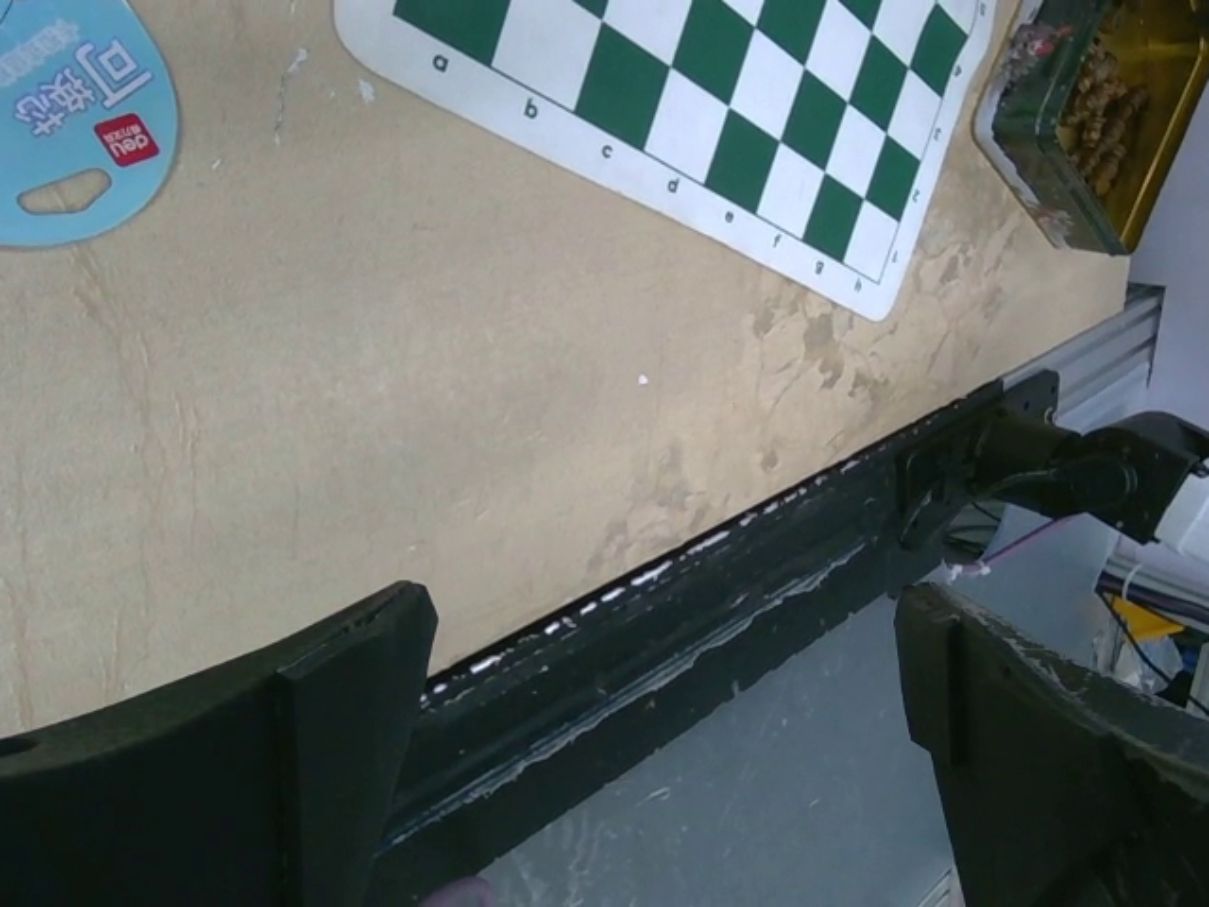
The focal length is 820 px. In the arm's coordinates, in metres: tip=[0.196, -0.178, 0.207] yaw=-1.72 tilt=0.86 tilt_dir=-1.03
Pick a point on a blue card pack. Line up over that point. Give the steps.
Blue card pack: at (40, 95)
Where the gripper would land: (320, 394)
Gap right in the picture ~ -0.061 m
Gap up in the picture ~ 0.094 m
Picture right, in the arm's axes = (cos(yaw), sin(yaw)) = (cos(-1.72), sin(-1.72)) = (-0.149, -0.989)
Picture up, in the arm's axes = (-sin(yaw), cos(yaw)) = (0.989, -0.149)
Move = gap right * picture right + gap up * picture up = -0.061 * (-0.149, -0.989) + 0.094 * (0.989, -0.149) = (0.102, 0.046) m
Target = tip + move = (0.196, -0.178) + (0.102, 0.046) = (0.298, -0.132) m
Length of the move = sqrt(0.102**2 + 0.046**2) = 0.112 m
Lined up before the move (within 0.02 m)? 0.112 >= 0.02, so no
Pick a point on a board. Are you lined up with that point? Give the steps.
Board: at (756, 112)
Where the gripper would land: (320, 394)
Gap right in the picture ~ 0.207 m
Gap up in the picture ~ 0.104 m
Picture right, in the arm's axes = (cos(yaw), sin(yaw)) = (cos(-1.72), sin(-1.72)) = (-0.149, -0.989)
Picture up, in the arm's axes = (-sin(yaw), cos(yaw)) = (0.989, -0.149)
Move = gap right * picture right + gap up * picture up = 0.207 * (-0.149, -0.989) + 0.104 * (0.989, -0.149) = (0.072, -0.220) m
Target = tip + move = (0.196, -0.178) + (0.072, -0.220) = (0.268, -0.398) m
Length of the move = sqrt(0.072**2 + (-0.220)**2) = 0.231 m
Lined up (within 0.02 m)? 0.231 >= 0.02, so no
